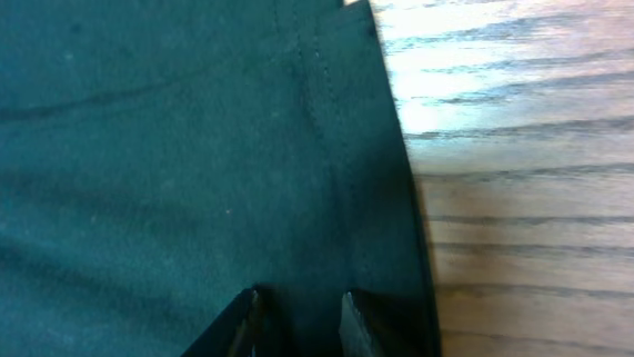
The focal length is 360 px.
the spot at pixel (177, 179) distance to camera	11.1 cm
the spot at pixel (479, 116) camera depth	9.6 cm
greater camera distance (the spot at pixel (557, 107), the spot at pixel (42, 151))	the spot at pixel (42, 151)
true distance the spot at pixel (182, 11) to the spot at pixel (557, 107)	11.1 cm
